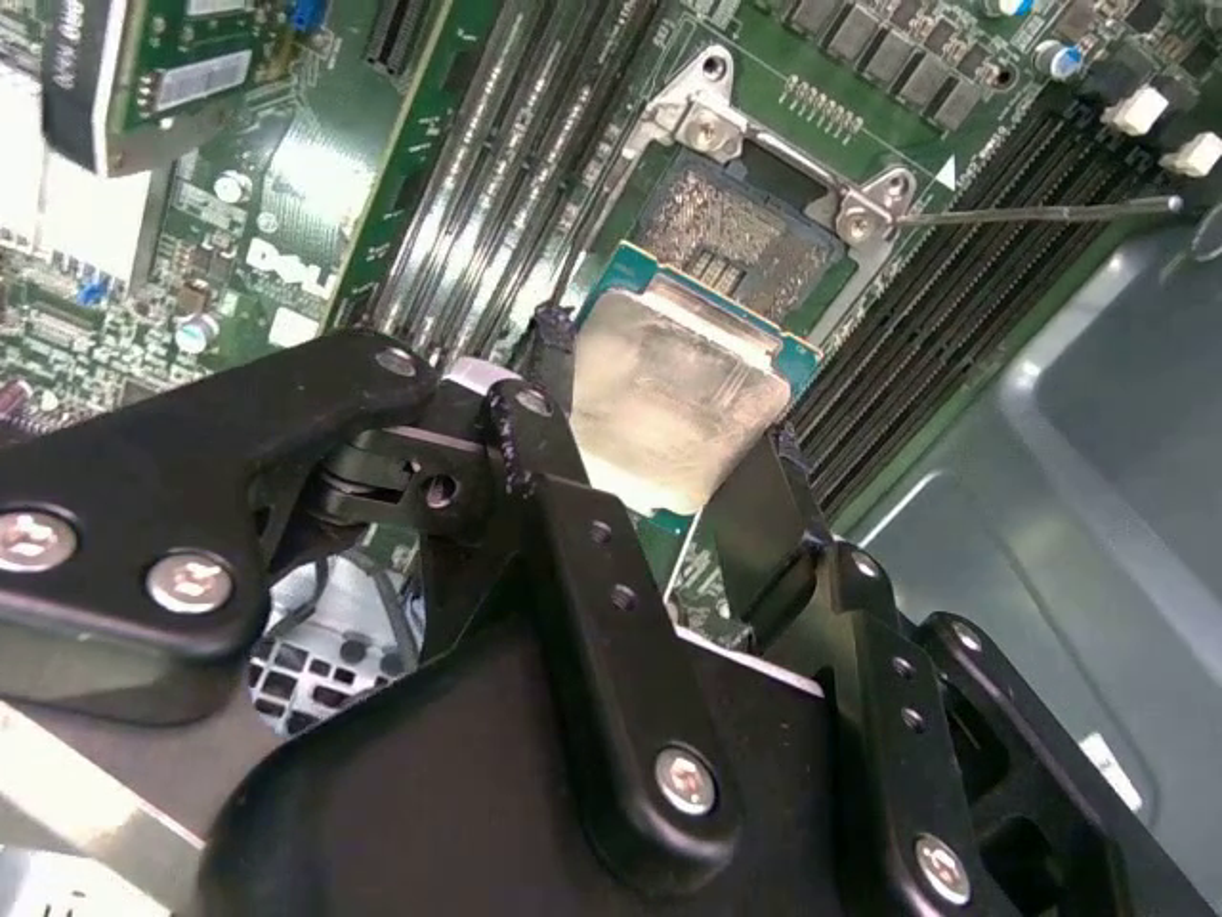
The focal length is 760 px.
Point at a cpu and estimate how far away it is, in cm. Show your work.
Location: (674, 394)
Endpoints: (574, 339), (751, 445)
Apparent size = sqrt((751 - 574)**2 + (445 - 339)**2) = 206 px
True size ~ 4.1 cm
Distance = focal length * true size / apparent size = 760 * 4.1 / 206 = 15.1 cm
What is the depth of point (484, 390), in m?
0.120
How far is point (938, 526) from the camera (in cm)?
22.4
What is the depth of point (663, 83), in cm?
17.8
